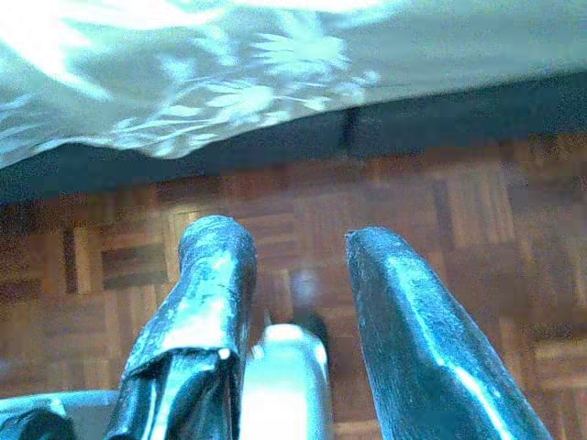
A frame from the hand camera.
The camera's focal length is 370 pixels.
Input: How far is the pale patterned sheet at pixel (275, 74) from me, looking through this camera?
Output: 38.6 cm
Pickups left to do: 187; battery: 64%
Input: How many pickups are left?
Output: There are 187 pickups left to do.
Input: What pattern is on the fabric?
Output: Pale flowers and leaves
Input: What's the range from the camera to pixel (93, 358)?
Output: 71.0 cm
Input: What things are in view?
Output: Gripper fingers, patterned fabric, dark furniture base, wooden floor, blurry pale object
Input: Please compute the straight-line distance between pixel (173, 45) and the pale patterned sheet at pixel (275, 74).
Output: 10.6 cm
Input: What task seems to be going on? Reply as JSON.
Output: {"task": "unclear", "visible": "open gripper near the floor beside a bed or similar furniture"}
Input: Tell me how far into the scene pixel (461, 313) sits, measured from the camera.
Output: 6.2 cm
